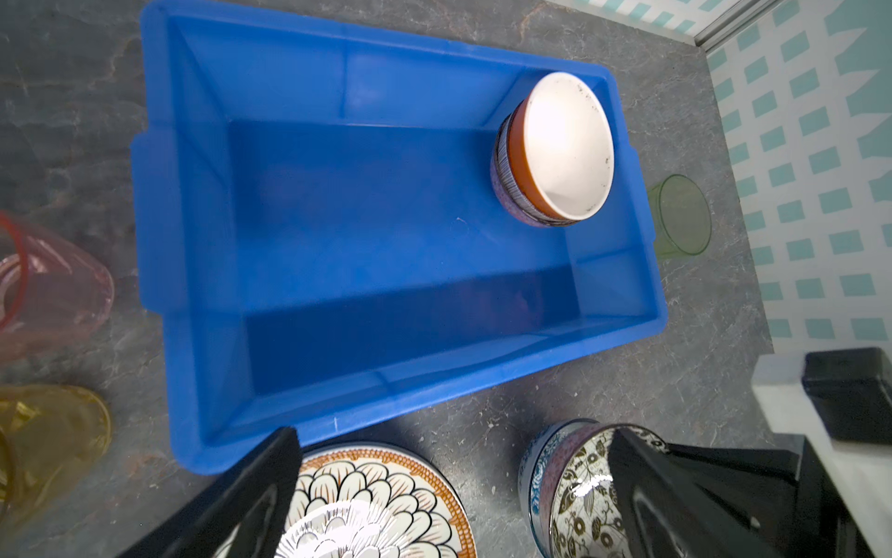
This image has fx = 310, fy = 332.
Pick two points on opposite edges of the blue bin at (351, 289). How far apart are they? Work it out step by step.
True size ≈ 37.1 cm
Edges: (137, 246), (629, 145)
Apparent size = √((629 − 137)² + (246 − 145)²) = 502 px
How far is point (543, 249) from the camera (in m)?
0.359
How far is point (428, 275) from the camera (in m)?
0.304
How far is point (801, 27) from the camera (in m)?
0.490
